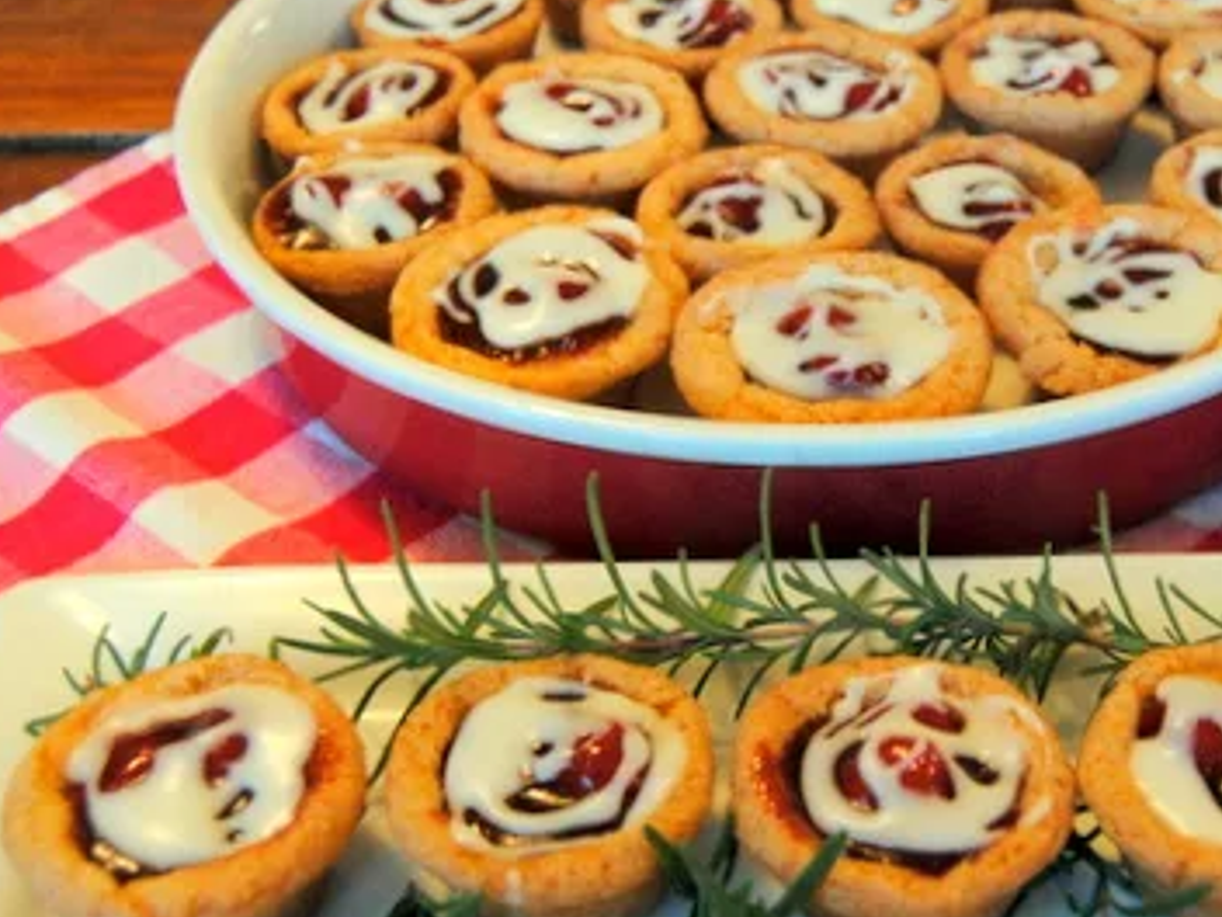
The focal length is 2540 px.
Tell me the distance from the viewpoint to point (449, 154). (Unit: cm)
51.7 centimetres

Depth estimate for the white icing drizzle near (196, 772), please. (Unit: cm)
37.8 centimetres

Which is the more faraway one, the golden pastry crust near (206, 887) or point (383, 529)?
point (383, 529)

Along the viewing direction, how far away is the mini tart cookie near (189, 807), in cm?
37.4 centimetres

